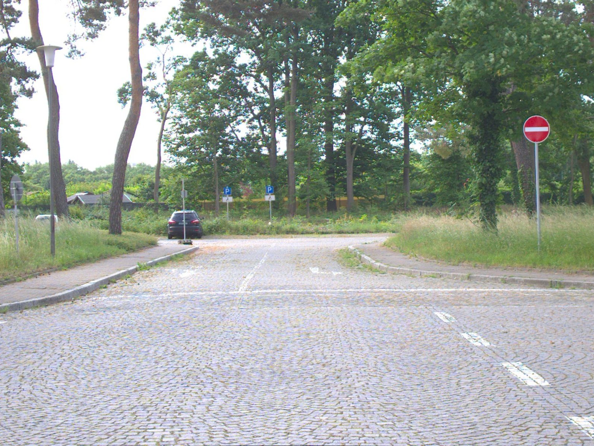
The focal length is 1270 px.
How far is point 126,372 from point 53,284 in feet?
46.8

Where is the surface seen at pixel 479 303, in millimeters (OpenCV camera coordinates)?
(2899, 1263, 20294)

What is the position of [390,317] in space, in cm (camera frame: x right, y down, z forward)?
(127, 127, 1729)

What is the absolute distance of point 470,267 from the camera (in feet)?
98.8

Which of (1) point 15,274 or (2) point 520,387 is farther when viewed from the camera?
(1) point 15,274

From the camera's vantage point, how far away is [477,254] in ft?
101

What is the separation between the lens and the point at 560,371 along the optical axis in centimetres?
1148

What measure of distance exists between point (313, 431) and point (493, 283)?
18.2 m

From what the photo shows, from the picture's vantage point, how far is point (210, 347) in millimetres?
13628

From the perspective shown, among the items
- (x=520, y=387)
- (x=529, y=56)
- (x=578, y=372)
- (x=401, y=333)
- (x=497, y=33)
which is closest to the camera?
(x=520, y=387)

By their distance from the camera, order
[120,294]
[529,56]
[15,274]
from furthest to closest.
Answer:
1. [529,56]
2. [15,274]
3. [120,294]

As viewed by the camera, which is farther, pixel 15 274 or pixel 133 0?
pixel 133 0

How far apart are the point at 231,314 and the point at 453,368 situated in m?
6.36

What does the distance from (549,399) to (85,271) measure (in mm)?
21348

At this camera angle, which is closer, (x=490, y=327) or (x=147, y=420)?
(x=147, y=420)

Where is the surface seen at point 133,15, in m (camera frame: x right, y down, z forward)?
(-7.21, -9.08, 55.98)

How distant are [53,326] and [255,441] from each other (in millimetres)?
8945

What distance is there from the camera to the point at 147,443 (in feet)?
26.5

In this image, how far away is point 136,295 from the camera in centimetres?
2388

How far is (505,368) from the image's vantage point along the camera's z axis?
460 inches

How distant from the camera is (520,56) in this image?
29.1 m

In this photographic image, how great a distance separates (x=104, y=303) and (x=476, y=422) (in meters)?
13.7

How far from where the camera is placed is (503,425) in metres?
8.70
